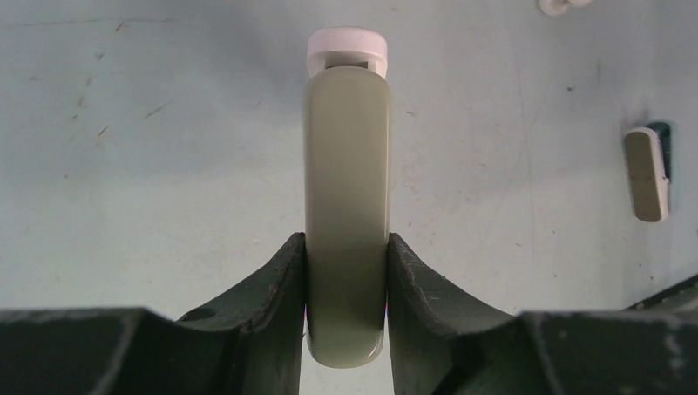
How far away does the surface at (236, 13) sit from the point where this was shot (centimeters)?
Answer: 22.9 centimeters
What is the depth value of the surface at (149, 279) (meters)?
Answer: 0.220 meters
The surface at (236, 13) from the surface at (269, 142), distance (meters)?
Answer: 0.081 meters
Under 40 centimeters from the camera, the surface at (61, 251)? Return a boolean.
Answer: True
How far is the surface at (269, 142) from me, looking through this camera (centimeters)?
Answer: 24.3 centimeters
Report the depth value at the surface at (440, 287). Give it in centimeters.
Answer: 9.0 centimeters
